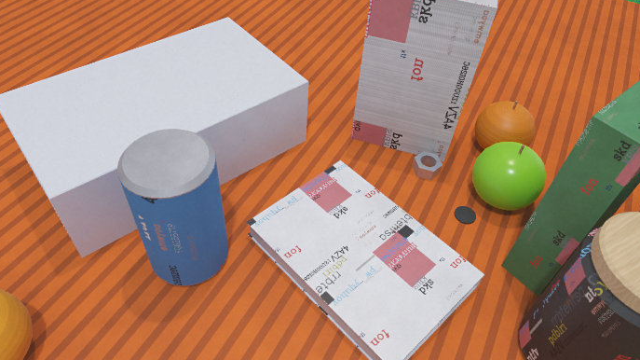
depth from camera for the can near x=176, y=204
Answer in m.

~0.324m

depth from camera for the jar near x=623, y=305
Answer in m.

~0.281m

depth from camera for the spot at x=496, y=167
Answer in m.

~0.443m

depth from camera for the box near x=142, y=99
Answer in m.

~0.435m

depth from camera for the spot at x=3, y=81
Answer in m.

~0.565m

